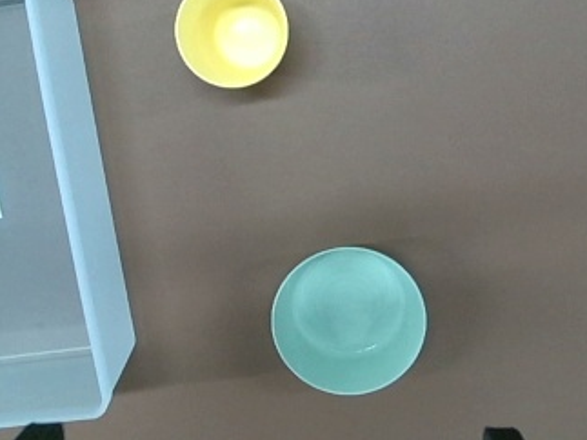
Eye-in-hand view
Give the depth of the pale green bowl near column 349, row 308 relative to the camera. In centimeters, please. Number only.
59.4
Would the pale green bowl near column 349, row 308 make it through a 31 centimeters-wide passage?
yes
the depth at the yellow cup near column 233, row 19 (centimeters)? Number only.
54.9
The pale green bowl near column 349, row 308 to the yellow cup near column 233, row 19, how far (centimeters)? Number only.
25.5
